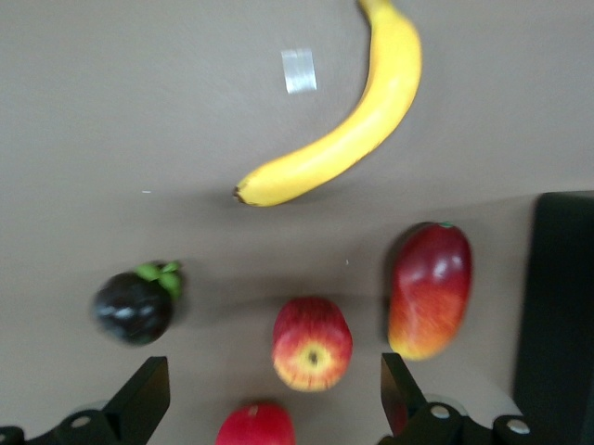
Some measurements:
what depth is the banana at (x=343, y=139) at
Use centimetres.
Answer:
approximately 26.1 cm
what depth is point (x=349, y=203) at
Use centimetres.
Answer:
approximately 31.1 cm
what depth is the apple at (x=313, y=343) at
Use centimetres.
Answer:
approximately 27.5 cm
what depth is the box wall at (x=562, y=314) at
Use centimetres.
Answer:
approximately 28.9 cm
what depth is point (x=485, y=237) at
Use centimetres.
Answer:
approximately 32.5 cm
